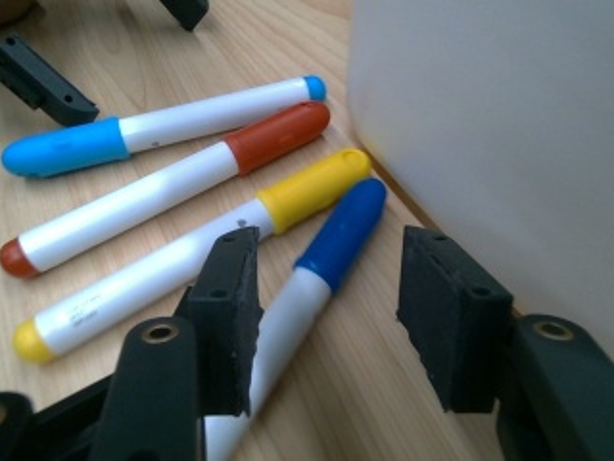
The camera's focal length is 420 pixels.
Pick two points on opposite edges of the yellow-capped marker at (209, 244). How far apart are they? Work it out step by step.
Real size ≈ 13.6 cm
Edge pixels: (18, 351), (367, 157)
Apparent size = √((367 - 18)² + (351 - 157)²) = 399 px
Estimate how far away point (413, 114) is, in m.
0.128
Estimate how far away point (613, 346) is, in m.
0.096
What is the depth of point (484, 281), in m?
0.074
